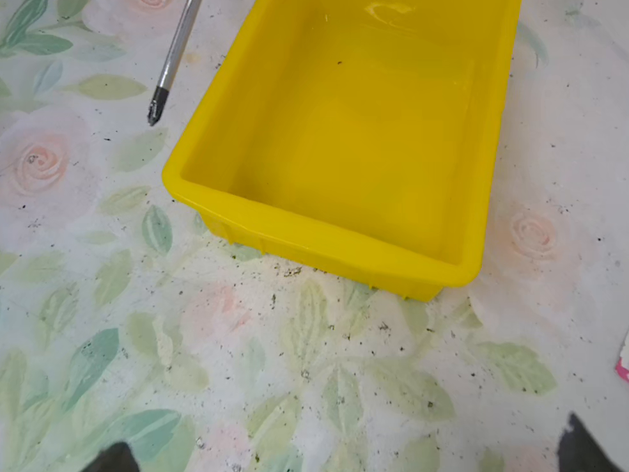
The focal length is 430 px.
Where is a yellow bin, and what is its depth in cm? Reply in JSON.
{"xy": [332, 158], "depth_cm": 32.4}
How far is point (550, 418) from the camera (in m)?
0.262
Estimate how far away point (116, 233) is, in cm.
29.3
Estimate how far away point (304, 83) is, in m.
0.351
